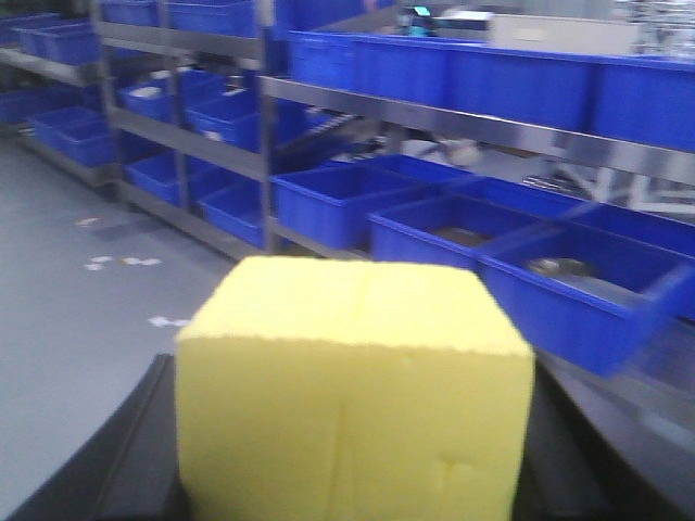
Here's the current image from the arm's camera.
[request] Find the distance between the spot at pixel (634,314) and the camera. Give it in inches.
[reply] About 43.4 inches.
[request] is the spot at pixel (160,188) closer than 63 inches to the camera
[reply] No.
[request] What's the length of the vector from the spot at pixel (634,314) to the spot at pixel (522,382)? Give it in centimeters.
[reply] About 117.2 centimeters.
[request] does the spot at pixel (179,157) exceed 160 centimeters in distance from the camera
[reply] Yes.
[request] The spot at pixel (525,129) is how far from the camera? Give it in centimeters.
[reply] About 128.9 centimeters.
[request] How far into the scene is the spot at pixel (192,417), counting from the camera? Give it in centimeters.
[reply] About 8.2 centimeters.
